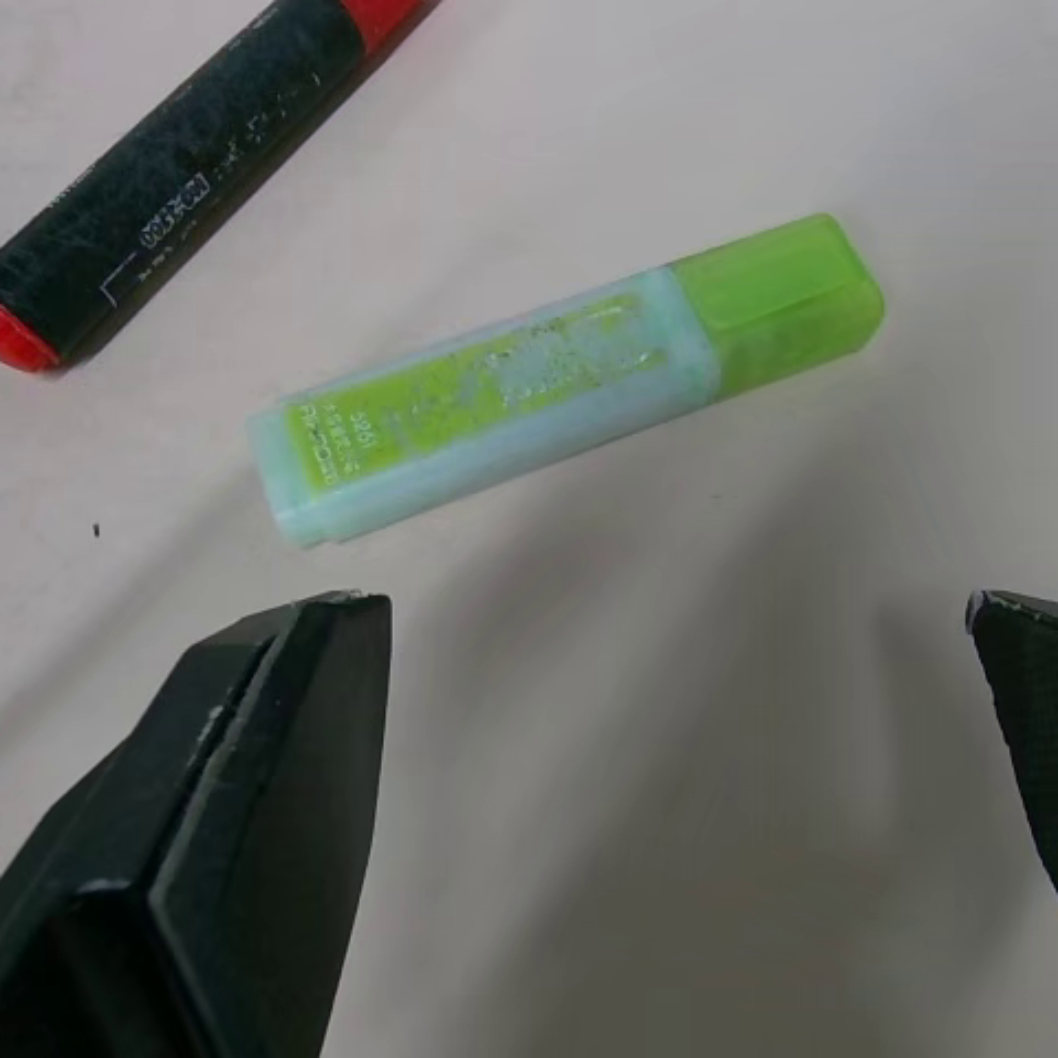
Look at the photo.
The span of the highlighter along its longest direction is 102 mm.
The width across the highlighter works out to 24 mm.
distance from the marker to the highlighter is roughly 74 mm
